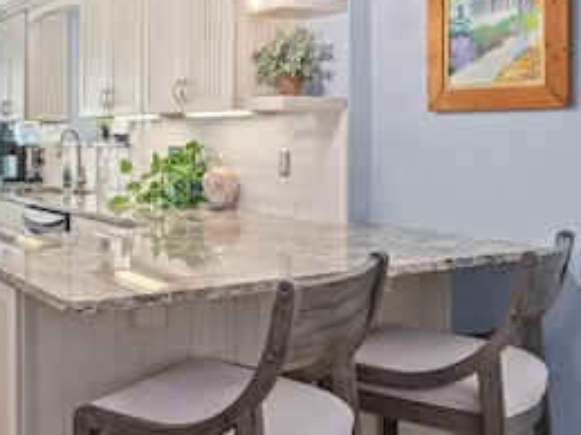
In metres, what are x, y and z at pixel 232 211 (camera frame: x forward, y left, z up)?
(3.81, 0.29, 0.03)

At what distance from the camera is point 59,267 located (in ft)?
6.52

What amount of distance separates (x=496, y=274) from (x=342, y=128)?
2.66 feet

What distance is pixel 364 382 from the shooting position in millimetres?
2262

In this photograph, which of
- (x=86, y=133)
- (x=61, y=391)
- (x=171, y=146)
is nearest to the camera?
(x=61, y=391)

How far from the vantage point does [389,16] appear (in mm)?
3146

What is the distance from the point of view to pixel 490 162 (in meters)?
2.84

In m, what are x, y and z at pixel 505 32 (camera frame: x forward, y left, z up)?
(2.73, -0.70, 0.62)

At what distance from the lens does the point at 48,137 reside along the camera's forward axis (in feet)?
19.0

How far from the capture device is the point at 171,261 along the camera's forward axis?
2188mm

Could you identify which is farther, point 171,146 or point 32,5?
point 32,5

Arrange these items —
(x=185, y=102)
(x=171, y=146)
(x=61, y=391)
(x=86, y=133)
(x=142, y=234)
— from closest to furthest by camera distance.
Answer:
(x=61, y=391) → (x=142, y=234) → (x=185, y=102) → (x=171, y=146) → (x=86, y=133)

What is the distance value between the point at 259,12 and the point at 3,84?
3.84m

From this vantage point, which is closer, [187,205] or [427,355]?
[427,355]

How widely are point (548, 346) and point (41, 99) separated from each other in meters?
4.00

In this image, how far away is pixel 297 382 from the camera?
207cm

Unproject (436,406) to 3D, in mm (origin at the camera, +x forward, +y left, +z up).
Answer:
(2202, -367, -492)

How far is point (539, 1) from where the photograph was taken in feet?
8.63

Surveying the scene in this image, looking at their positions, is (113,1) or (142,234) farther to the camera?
(113,1)

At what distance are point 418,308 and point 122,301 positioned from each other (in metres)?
1.48

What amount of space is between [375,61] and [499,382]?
152 centimetres

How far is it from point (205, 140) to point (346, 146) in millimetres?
1096

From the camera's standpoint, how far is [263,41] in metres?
3.43
